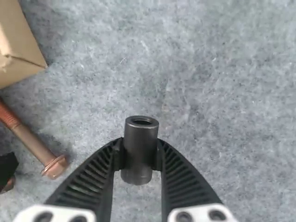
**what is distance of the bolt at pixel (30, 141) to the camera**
15.1cm.

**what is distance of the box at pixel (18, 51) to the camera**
12.4cm.

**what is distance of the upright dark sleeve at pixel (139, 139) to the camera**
11.6cm.

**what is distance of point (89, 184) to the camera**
9.1cm.

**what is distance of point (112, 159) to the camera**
11.2cm.

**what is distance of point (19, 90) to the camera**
15.7cm.

